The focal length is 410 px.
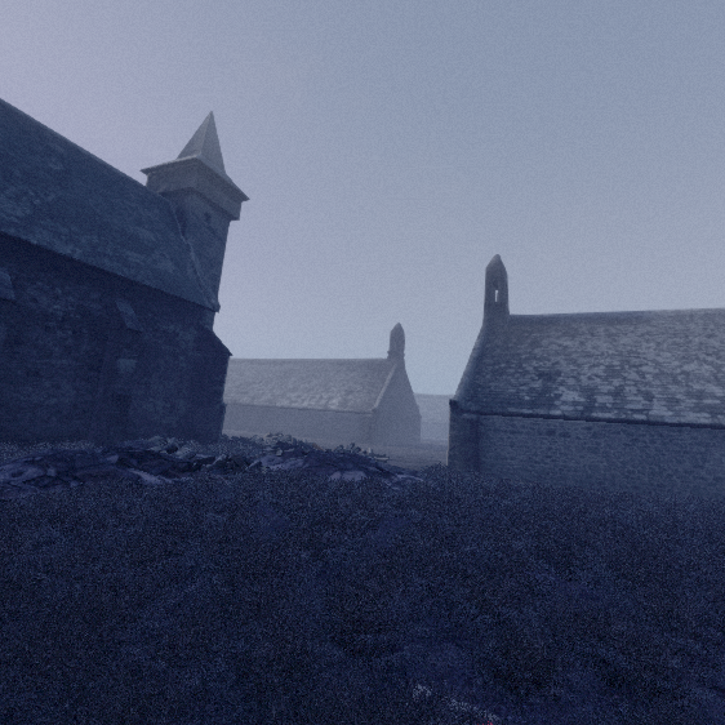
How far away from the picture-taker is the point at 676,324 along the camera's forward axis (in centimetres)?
2101

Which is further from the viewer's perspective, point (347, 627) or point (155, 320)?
point (155, 320)

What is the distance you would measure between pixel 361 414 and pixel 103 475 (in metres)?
30.7

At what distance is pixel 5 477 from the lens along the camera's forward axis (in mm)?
8576

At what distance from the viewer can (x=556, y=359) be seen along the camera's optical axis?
20.8m

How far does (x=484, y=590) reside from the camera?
421 centimetres

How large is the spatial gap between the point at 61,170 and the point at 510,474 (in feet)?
75.3

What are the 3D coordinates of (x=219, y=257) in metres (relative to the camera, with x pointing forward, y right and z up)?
(24.68, -8.60, 6.38)

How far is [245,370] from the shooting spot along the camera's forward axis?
52704mm

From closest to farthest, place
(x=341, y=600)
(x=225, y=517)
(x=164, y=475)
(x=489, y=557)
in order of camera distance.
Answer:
(x=341, y=600), (x=489, y=557), (x=225, y=517), (x=164, y=475)

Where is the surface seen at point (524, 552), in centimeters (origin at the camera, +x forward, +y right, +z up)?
(649, 249, -291)

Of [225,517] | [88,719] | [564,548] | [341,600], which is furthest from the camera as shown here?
[225,517]

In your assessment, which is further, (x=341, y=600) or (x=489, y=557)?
(x=489, y=557)

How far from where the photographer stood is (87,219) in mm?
16713

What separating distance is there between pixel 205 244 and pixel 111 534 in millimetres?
21325

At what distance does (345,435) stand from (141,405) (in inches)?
946

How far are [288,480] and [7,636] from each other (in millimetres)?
7434

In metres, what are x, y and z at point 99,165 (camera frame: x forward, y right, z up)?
(19.23, -12.45, 9.36)

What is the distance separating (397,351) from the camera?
45.0 m

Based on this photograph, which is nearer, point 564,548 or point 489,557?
point 489,557

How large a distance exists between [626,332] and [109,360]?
24.2 meters

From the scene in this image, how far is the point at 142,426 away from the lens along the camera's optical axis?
17868 millimetres

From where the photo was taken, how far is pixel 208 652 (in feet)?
9.97
